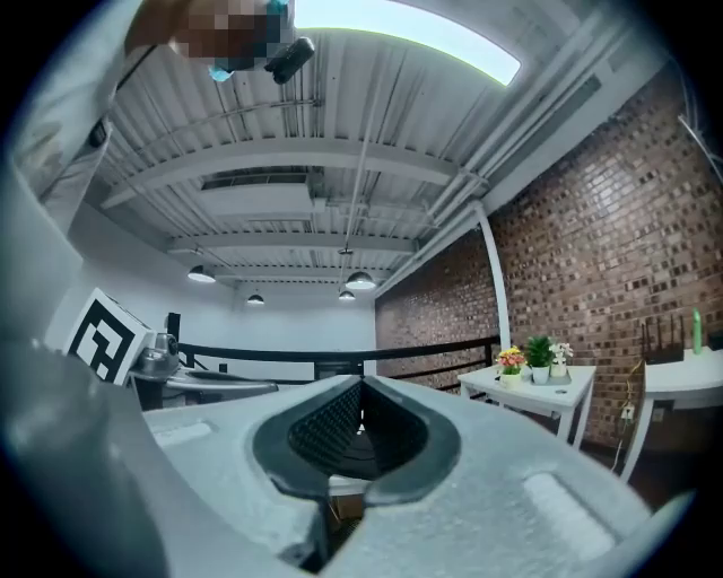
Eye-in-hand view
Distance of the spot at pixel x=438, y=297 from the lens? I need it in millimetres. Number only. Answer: 2823
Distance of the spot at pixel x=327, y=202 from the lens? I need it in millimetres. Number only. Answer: 2022
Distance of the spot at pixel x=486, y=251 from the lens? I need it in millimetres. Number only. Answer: 1803
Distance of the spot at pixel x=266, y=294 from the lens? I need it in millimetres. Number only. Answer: 5380
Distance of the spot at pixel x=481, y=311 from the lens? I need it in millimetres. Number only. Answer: 1882
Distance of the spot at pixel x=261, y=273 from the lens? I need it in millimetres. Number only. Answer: 4578
